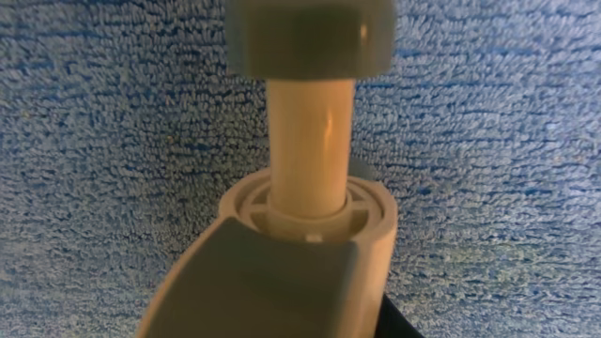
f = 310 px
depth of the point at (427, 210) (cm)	9.6
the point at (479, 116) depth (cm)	8.4
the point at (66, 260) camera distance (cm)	11.5
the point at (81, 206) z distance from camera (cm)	10.5
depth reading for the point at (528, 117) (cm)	8.3
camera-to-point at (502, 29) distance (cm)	7.5
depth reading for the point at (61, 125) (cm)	9.4
